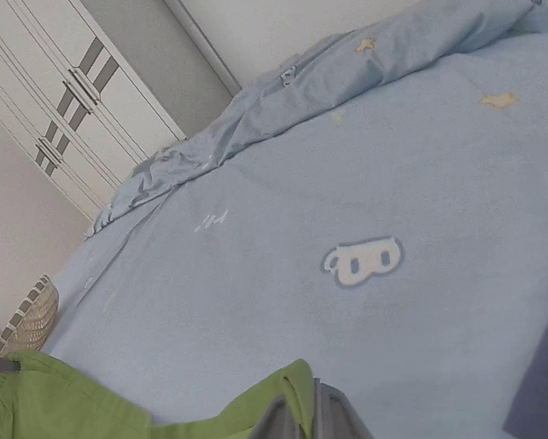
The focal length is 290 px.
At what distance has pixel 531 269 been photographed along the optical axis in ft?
0.320

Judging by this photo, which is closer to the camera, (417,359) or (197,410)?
(417,359)

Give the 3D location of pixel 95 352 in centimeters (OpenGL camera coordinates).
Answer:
(-21.2, -15.0, -28.8)

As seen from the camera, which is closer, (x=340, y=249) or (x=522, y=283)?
(x=522, y=283)

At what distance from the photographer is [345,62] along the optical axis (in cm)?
42.8

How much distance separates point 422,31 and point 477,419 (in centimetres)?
47.1

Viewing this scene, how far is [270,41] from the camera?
1.385m

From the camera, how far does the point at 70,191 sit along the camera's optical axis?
2.051 meters

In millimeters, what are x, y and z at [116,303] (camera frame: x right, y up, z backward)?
(-215, -109, -356)

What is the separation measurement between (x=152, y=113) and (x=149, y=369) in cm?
134.4

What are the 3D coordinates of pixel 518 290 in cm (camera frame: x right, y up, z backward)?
(10.5, -2.9, -9.6)

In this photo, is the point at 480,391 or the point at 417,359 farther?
the point at 417,359

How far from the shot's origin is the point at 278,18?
1.288m

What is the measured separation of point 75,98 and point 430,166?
1801 mm

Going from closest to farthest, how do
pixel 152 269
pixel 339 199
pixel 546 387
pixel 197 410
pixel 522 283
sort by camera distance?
pixel 546 387 → pixel 522 283 → pixel 197 410 → pixel 339 199 → pixel 152 269

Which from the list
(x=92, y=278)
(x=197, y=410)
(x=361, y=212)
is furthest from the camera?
(x=92, y=278)

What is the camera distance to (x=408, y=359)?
4.18 inches

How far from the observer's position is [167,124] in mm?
1313

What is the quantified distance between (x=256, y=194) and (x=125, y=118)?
1.353m

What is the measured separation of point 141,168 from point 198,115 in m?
0.601

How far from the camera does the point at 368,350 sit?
0.121 metres

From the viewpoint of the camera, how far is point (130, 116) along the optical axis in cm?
134.7

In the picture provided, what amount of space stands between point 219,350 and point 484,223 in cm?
17.9
